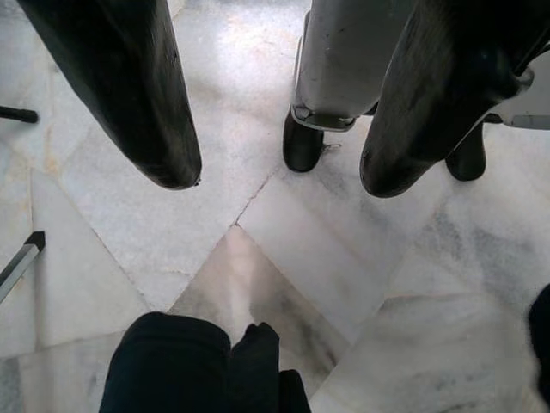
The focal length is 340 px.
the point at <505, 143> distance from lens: 60 centimeters.
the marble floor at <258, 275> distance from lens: 61 centimeters.
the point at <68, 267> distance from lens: 62 centimeters.
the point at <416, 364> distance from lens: 60 centimeters.
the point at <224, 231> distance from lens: 61 centimeters.
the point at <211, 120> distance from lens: 61 centimeters.
